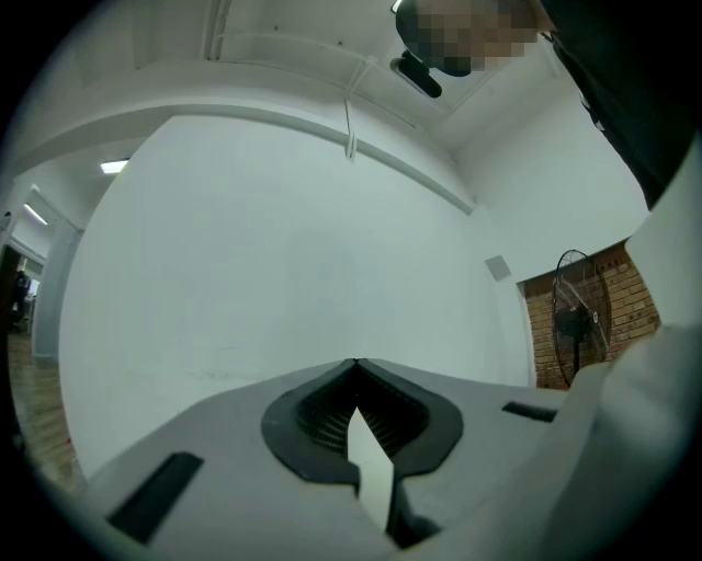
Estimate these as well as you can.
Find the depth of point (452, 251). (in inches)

Its depth is about 35.8 in.

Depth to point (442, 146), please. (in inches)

Depth: 57.8 in.

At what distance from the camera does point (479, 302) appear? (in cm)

About 90.3 cm.

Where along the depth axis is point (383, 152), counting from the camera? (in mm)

It's 833 mm away.

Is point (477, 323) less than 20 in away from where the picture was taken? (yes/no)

No.

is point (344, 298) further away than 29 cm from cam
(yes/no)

Yes.

